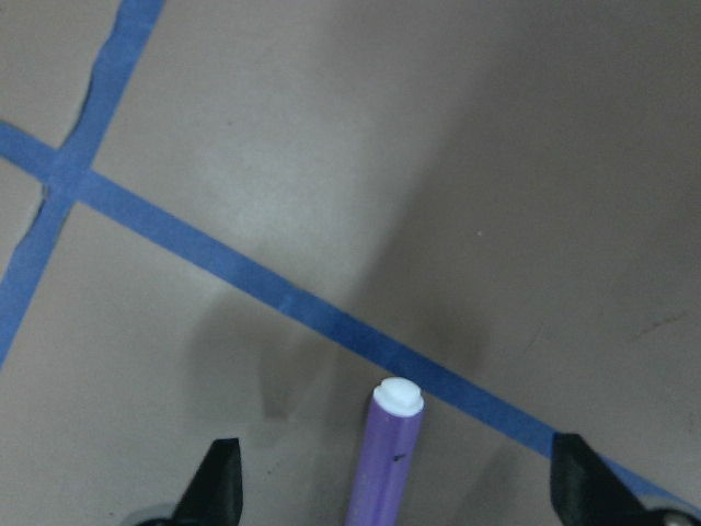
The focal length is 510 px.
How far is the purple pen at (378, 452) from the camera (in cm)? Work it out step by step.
Physical size ~ 1.5 cm
Edges: (360, 449), (411, 459)
Apparent size = sqrt((411 - 360)**2 + (459 - 449)**2) = 52 px
Depth = focal length * physical size / apparent size = 510 * 1.5 / 52 = 14.7 cm
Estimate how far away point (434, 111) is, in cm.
13.8
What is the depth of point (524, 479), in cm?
16.7
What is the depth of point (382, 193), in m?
0.144
